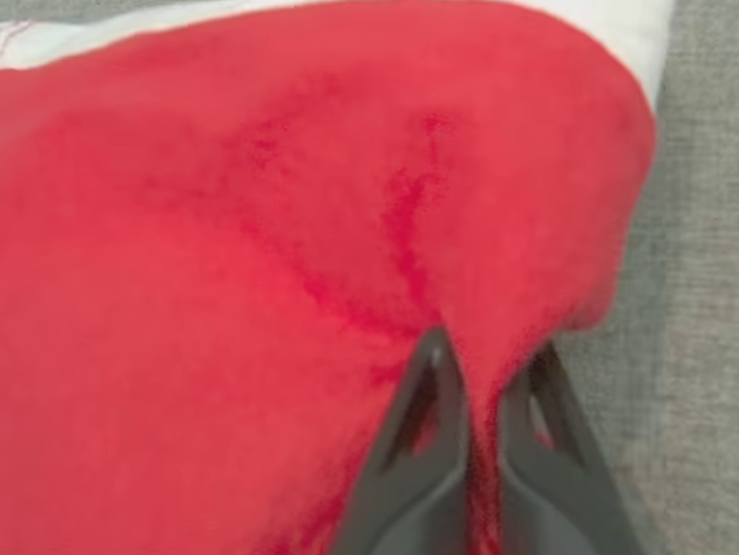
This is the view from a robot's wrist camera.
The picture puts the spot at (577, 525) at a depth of 7.1 cm.
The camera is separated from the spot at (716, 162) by 14.0 cm.
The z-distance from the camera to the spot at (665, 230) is 13.8 cm.
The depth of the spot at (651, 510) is 12.1 cm.
